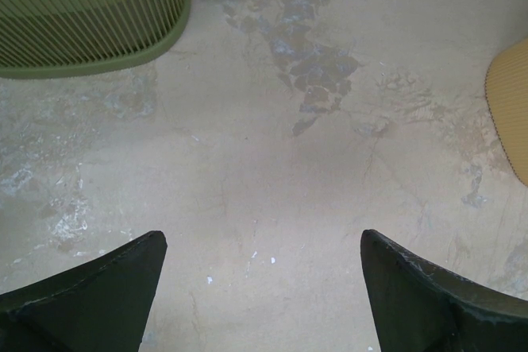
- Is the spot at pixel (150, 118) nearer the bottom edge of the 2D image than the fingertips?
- No.
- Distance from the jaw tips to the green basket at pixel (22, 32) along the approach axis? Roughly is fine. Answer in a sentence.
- The remaining forward travel before the fingers are even with the green basket at pixel (22, 32) is 7 inches.
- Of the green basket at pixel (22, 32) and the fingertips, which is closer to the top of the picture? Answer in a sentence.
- The green basket at pixel (22, 32) is closer to the top edge than the fingertips.
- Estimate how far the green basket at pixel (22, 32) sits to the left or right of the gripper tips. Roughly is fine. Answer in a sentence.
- I need to move sideways to line up with the green basket at pixel (22, 32), and the move is 7 inches to the left.
